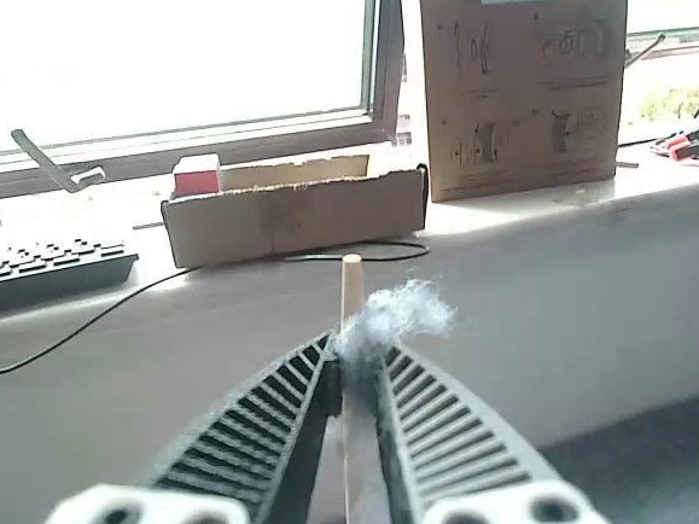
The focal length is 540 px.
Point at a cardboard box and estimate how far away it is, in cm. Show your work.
Position in the image: (514, 59)
Edge pixels: (406, 94), (621, 80)
Size in the image = √((621 - 406)² + (94 - 80)²) = 215 px
True size ≈ 18.2 cm
Depth = focal length × true size / size in the image = 540 × 18.2 / 215 = 45.7 cm
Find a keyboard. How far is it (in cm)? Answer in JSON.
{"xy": [29, 273], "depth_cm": 34.0}
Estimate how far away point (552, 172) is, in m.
0.490
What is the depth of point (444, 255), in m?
0.421
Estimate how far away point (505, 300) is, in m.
0.469
